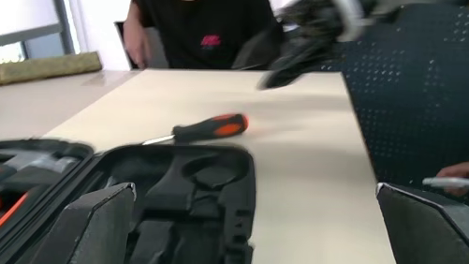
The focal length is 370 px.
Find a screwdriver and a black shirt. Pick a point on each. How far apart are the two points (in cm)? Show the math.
Screwdriver: pixel (229, 124), depth ≈ 41.0 cm
Black shirt: pixel (204, 31), depth ≈ 93.0 cm
Difference across the image ≈ 32.3 cm
Depth difference = 93.0 − 41.0 = 52.0 cm
Distance = √(difference across the image² + depth difference²) = √(32.3² + 52.0²) = 61.2 cm
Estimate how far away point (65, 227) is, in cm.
7.0
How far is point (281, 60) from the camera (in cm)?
39.9
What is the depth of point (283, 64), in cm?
39.7
